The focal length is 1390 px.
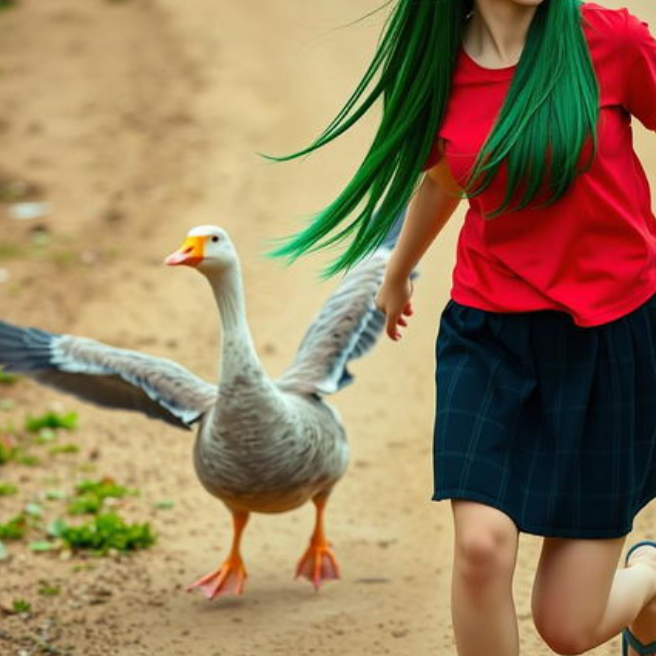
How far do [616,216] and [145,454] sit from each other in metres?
3.56

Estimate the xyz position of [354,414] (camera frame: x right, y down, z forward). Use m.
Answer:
(0.13, 0.42, 6.71)

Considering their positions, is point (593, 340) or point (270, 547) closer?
point (593, 340)

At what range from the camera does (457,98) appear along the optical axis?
3.48 meters

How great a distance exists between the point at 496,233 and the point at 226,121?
705cm

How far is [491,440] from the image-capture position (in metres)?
3.40

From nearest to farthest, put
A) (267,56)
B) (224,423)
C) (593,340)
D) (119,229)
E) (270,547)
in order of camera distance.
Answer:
(593,340), (224,423), (270,547), (119,229), (267,56)

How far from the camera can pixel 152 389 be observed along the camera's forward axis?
17.6 feet

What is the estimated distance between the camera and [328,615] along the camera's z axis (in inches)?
204

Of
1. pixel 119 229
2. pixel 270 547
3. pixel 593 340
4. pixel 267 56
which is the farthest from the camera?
pixel 267 56

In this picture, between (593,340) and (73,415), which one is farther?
(73,415)

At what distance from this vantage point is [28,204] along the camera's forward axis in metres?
9.24

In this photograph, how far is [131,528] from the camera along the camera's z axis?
18.8ft

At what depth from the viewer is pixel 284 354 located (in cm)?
715

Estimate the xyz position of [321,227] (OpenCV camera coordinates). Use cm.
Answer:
(-2, -28, 382)

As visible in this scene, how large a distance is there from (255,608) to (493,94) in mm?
2604

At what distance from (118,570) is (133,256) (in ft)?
10.1

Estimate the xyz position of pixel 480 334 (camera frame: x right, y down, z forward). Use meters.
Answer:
(0.38, 0.02, 3.48)

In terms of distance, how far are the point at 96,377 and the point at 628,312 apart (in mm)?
2735

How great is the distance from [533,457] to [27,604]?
2.60 metres

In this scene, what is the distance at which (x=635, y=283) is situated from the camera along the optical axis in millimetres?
3406

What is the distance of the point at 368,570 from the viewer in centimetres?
550

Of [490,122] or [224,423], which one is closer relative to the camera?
[490,122]
